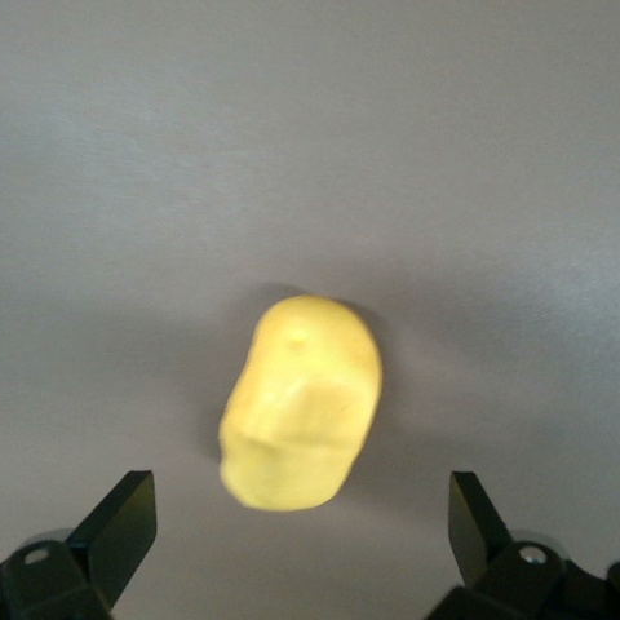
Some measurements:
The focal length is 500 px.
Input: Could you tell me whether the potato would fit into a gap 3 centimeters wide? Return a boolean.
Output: False
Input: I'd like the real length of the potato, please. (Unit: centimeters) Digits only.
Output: 8.1
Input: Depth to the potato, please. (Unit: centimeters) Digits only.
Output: 17.6
